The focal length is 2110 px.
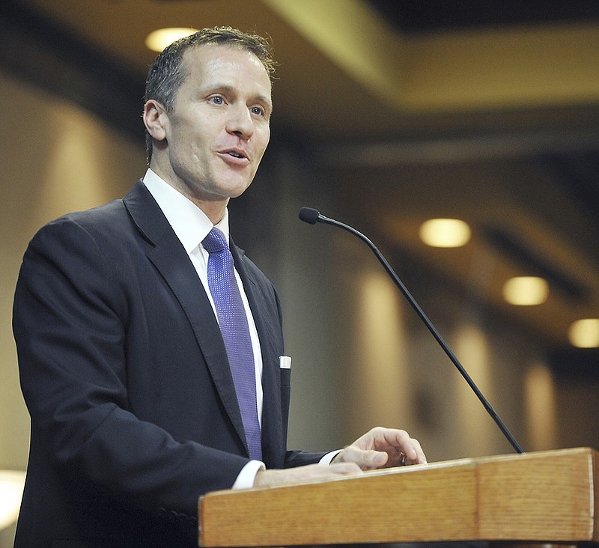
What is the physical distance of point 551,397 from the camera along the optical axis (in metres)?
10.5

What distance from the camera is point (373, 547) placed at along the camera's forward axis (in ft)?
7.70

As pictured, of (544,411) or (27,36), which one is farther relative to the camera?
(544,411)

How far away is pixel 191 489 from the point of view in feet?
9.41

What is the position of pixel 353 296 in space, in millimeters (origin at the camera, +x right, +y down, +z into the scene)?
(287, 117, 11117)

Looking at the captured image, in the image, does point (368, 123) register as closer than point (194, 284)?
No

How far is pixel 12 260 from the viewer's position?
7.59 m

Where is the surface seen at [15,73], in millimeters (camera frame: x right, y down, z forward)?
(-1066, -751, 7902)

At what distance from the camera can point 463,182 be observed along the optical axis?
11.0 m

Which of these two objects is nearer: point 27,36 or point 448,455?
point 27,36

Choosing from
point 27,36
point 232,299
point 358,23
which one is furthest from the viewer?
point 358,23

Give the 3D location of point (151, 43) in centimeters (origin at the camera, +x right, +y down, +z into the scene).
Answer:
(-62, -96, 881)

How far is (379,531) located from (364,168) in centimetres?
919

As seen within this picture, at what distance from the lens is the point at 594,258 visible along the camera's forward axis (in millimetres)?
10578

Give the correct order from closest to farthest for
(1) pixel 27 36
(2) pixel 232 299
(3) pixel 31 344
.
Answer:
(3) pixel 31 344, (2) pixel 232 299, (1) pixel 27 36

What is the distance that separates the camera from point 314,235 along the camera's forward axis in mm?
11211

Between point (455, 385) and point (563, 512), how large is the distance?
28.1ft

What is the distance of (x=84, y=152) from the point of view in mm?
8414

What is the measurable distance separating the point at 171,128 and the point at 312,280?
22.9 ft

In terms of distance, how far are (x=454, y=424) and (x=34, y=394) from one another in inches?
299

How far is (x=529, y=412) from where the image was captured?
414 inches

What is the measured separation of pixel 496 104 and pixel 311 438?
1.92 m

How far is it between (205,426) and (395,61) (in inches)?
292
